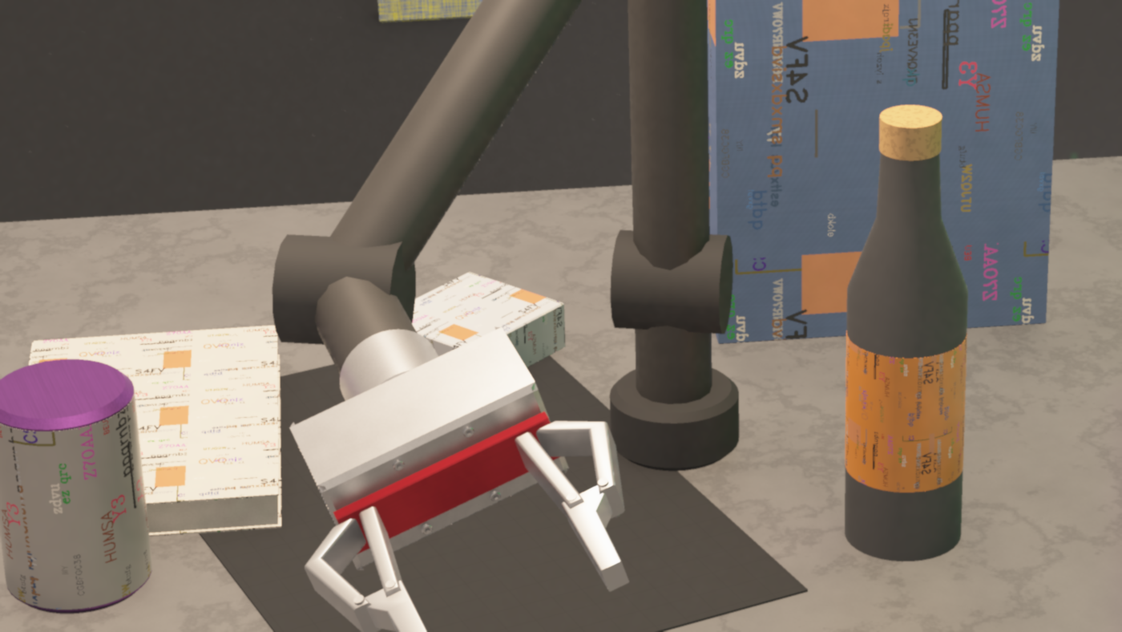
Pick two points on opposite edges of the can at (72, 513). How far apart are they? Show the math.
True size: about 12.8 cm
Endpoints: (57, 359), (82, 613)
Apparent size = sqrt((82 - 57)^2 + (613 - 359)^2) = 255 px
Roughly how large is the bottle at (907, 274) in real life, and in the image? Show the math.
True size: about 23.6 cm
Endpoints: (901, 561), (912, 105)
Apparent size = sqrt((912 - 901)^2 + (561 - 105)^2) = 456 px
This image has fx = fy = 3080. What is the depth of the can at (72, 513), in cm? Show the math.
Depth = focal length * true size / apparent size = 3080 * 12.8 / 255 = 154.6 cm
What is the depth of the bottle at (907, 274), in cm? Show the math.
Depth = focal length * true size / apparent size = 3080 * 23.6 / 456 = 159.4 cm
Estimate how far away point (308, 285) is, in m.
1.469
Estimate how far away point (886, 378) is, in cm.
152.3
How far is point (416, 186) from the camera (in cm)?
148.0
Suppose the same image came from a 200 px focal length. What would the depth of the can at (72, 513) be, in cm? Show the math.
Depth = focal length * true size / apparent size = 200 * 12.8 / 255 = 10.0 cm
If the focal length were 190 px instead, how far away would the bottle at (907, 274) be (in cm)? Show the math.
Depth = focal length * true size / apparent size = 190 * 23.6 / 456 = 9.8 cm
